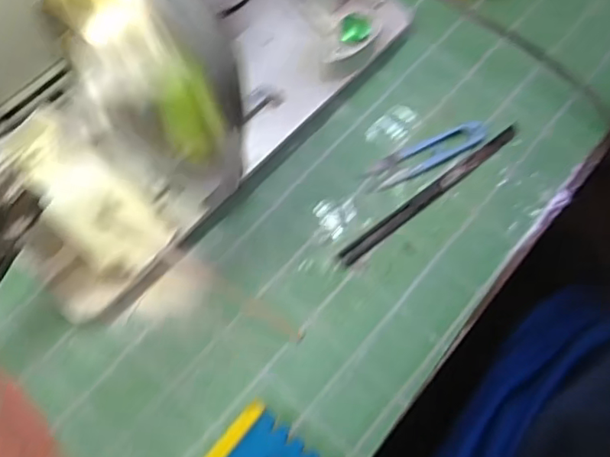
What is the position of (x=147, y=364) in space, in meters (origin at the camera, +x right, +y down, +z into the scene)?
(-0.106, 0.091, 0.391)

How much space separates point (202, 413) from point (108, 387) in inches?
2.53

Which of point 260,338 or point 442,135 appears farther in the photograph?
point 442,135

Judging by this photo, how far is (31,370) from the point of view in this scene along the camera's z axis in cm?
39.1

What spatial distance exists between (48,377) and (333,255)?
0.211 m

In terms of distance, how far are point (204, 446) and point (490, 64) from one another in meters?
0.368

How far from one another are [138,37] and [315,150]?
223 mm

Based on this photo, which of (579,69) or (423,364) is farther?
(579,69)

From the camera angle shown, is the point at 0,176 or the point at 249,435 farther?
the point at 249,435

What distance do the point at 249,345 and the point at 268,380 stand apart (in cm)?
2.6

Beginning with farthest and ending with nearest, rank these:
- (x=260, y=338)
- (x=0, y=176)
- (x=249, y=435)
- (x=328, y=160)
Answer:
(x=328, y=160) → (x=260, y=338) → (x=249, y=435) → (x=0, y=176)

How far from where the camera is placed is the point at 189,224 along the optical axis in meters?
0.402

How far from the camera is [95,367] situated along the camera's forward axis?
1.289 ft

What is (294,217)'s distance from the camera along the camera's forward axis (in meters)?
0.434

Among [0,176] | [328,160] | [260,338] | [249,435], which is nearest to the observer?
[0,176]

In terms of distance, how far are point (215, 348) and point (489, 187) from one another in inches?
9.34

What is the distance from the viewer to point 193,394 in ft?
1.273

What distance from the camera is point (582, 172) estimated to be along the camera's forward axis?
0.458m

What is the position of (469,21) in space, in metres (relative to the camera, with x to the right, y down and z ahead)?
(0.138, -0.174, 0.491)

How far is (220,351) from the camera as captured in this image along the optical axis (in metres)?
0.394

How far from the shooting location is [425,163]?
0.451 meters

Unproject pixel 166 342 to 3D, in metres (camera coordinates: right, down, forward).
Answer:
(-0.094, 0.077, 0.394)

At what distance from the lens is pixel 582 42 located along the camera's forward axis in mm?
507
